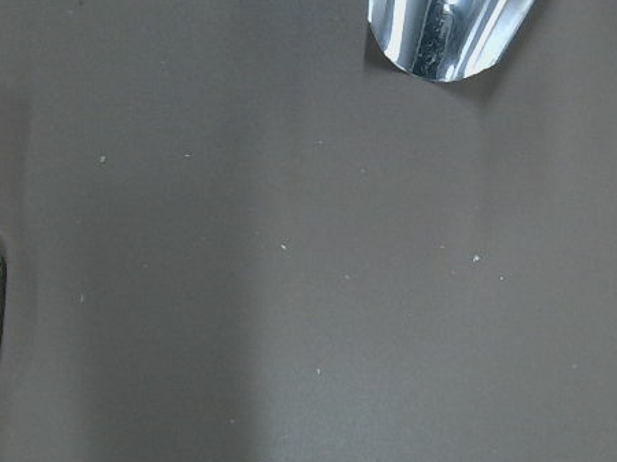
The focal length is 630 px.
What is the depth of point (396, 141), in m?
0.333
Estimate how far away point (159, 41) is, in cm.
32.4
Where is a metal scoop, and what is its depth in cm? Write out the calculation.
Position in the image: (458, 3)
Endpoints: (368, 11), (528, 11)
Span in the image = 528 - 368 = 160 px
Real span ~ 8.0 cm
Depth = focal length * real span / span in the image = 630 * 8.0 / 160 = 31.5 cm
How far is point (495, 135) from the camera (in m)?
0.333
